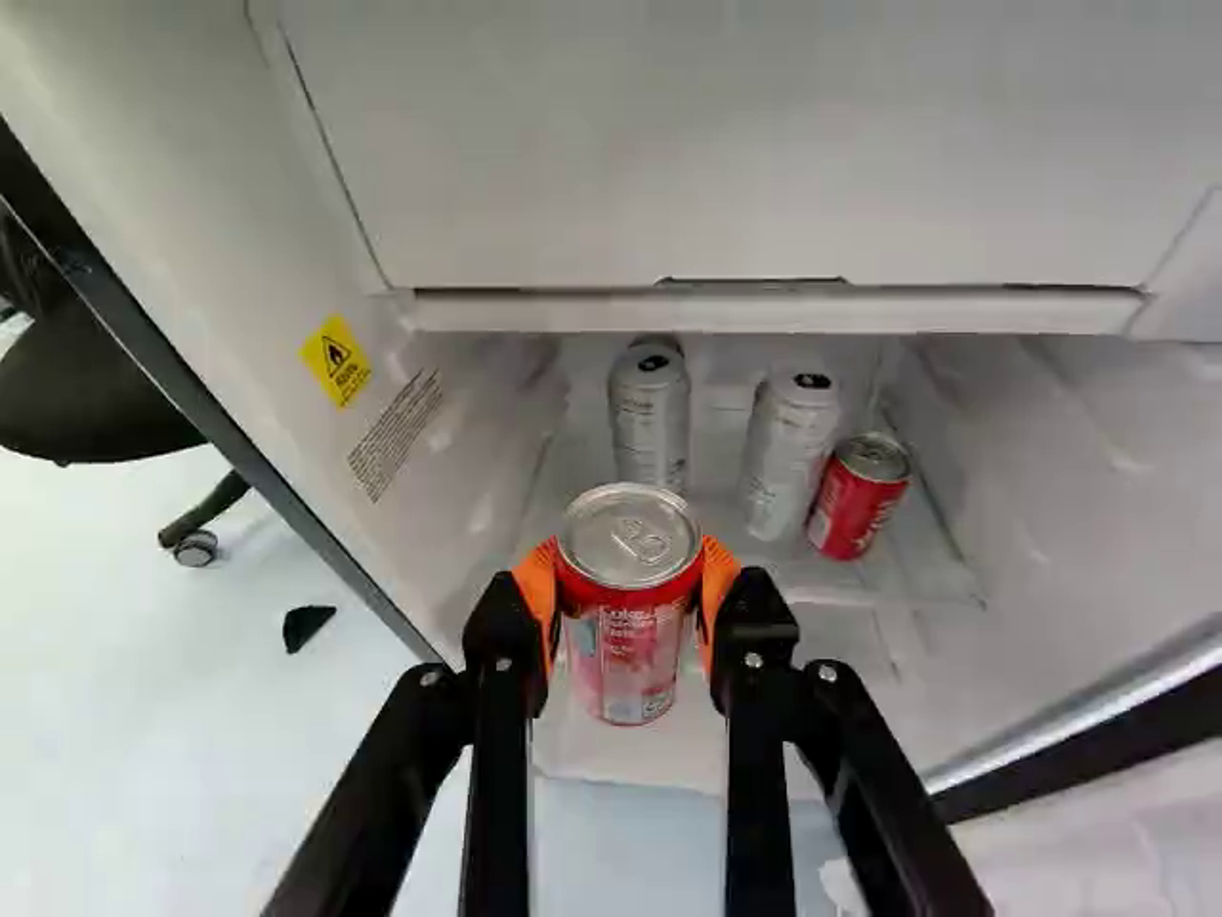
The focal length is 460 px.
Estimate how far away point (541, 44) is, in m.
0.144
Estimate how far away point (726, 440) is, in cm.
58.2
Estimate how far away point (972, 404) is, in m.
0.380
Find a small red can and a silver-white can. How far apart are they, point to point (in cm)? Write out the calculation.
Small red can: pixel (867, 472), depth: about 33.6 cm
Silver-white can: pixel (795, 415), depth: about 31.5 cm
Offset across the image: about 7.3 cm
Depth offset = 33.6 - 31.5 = 2.1 cm
Distance = sqrt(offset across the image^2 + depth offset^2) = sqrt(7.3^2 + 2.1^2) = 7.6 cm
